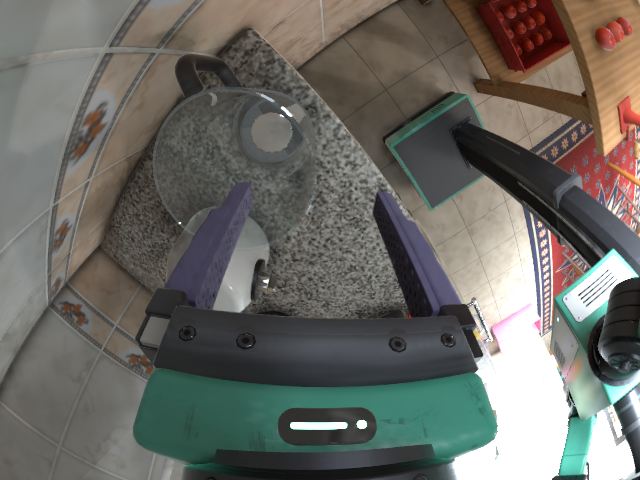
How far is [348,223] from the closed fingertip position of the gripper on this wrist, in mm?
284

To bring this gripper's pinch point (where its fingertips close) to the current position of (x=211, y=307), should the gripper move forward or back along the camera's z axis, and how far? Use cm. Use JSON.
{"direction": "back", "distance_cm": 7.3}

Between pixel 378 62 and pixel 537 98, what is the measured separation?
71.8cm

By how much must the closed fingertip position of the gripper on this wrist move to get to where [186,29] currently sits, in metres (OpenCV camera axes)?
(-0.130, -0.184, 0.006)

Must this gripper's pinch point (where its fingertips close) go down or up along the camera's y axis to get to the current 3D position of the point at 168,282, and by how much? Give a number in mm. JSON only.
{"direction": "down", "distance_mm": 43}

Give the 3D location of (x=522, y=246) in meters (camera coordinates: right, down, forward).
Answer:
(1.557, 0.050, 1.550)

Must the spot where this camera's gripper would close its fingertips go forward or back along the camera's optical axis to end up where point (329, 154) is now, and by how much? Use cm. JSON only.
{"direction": "forward", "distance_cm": 21.0}

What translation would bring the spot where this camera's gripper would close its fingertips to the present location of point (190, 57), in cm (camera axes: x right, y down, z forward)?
(-10.3, -12.3, -1.0)

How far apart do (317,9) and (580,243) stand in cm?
78.1

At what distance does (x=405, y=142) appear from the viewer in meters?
0.976

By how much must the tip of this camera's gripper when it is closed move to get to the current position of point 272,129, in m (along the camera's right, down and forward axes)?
(-0.061, -0.123, 0.159)

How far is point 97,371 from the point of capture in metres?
0.349

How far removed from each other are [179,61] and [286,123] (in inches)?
7.31

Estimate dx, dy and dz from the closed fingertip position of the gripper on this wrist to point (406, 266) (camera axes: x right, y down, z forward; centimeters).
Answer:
(4.3, 4.0, -5.6)

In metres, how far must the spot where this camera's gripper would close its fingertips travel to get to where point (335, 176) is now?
0.243

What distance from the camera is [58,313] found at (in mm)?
331

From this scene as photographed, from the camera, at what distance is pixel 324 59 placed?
983mm

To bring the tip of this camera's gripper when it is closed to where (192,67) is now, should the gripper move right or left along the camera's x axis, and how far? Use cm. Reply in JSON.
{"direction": "left", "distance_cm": 9.8}

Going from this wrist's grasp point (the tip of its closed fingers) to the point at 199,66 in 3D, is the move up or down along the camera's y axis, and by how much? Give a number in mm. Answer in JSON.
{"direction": "up", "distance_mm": 126}

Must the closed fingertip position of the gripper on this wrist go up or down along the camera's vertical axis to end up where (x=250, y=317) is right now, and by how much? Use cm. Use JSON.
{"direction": "down", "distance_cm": 4.7}
